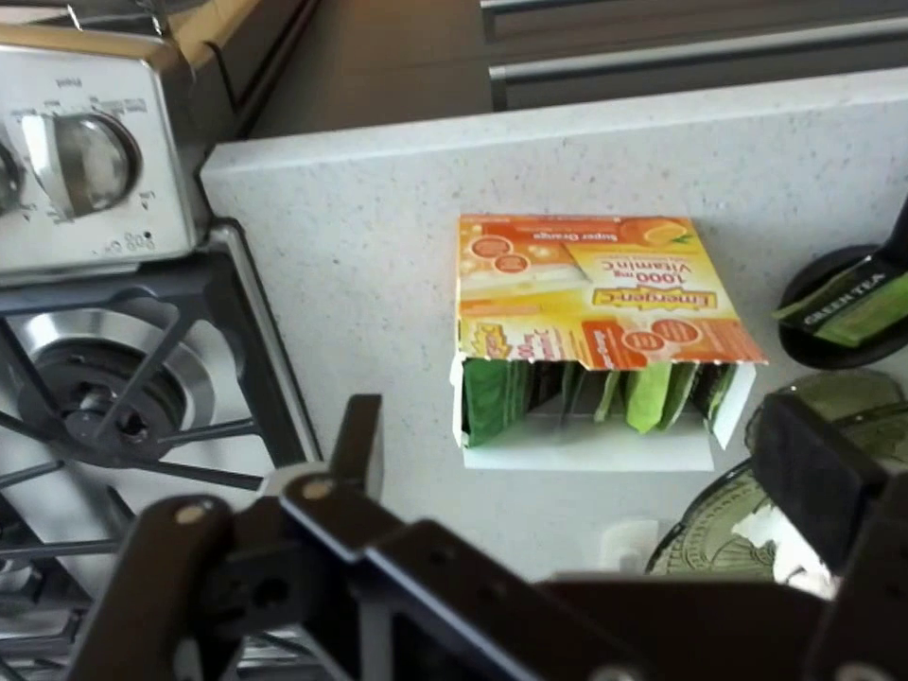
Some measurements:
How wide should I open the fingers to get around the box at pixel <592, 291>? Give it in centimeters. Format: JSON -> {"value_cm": 13.5}
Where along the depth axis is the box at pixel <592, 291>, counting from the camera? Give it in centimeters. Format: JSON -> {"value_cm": 35.1}
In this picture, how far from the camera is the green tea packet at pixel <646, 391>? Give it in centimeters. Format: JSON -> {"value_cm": 34.5}
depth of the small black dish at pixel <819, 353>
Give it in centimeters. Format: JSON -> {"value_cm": 45.4}
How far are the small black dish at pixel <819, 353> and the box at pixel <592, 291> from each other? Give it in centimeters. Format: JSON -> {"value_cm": 20.3}
